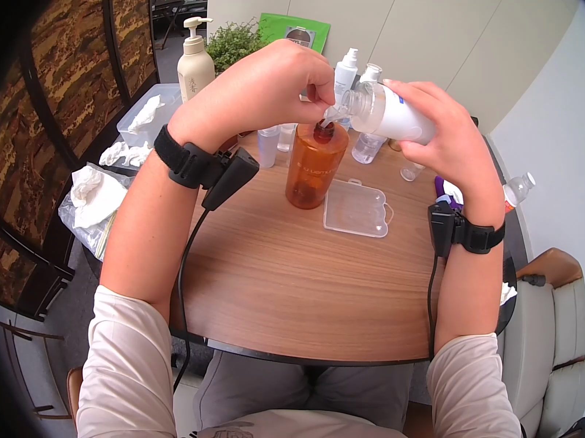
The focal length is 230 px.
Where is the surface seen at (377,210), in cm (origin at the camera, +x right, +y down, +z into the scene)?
(14.8, -1.5, 37.7)

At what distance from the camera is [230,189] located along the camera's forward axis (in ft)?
0.743

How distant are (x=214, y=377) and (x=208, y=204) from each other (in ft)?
1.139

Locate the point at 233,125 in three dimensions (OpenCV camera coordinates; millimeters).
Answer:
(-50, -76, 170)

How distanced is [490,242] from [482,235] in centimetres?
1.6

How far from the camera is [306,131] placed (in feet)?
0.867

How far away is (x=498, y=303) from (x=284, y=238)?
0.342m

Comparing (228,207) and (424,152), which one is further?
(228,207)

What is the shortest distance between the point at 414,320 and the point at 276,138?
14.89 inches

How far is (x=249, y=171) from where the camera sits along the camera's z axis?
219mm

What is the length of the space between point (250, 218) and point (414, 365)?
493 millimetres

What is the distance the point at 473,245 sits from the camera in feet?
0.642

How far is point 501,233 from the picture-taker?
0.180 meters

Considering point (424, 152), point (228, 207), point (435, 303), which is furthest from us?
point (228, 207)

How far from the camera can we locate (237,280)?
308 millimetres

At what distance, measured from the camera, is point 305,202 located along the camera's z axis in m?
0.371

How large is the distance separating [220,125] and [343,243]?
10.30 inches

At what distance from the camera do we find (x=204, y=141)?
168 millimetres

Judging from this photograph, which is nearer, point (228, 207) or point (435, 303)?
point (435, 303)

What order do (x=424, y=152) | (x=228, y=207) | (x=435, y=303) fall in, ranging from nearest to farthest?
(x=424, y=152)
(x=435, y=303)
(x=228, y=207)

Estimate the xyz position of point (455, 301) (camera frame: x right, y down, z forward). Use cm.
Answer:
(22.1, 11.6, 23.6)

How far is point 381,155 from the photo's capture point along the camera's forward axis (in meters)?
0.473

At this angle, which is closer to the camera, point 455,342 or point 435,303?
point 455,342
